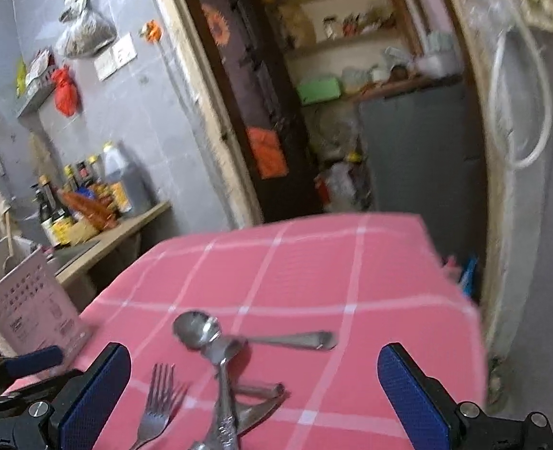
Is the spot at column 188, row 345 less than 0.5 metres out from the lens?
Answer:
Yep
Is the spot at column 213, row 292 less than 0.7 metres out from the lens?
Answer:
Yep
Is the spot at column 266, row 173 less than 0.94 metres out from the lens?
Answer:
Nope
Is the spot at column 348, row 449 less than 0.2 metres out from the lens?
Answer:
Yep
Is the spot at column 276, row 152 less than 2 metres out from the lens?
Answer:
Yep
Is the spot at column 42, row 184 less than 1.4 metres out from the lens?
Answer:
Yep
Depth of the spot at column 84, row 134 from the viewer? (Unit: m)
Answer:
0.865
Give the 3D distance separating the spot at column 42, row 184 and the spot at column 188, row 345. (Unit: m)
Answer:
0.903
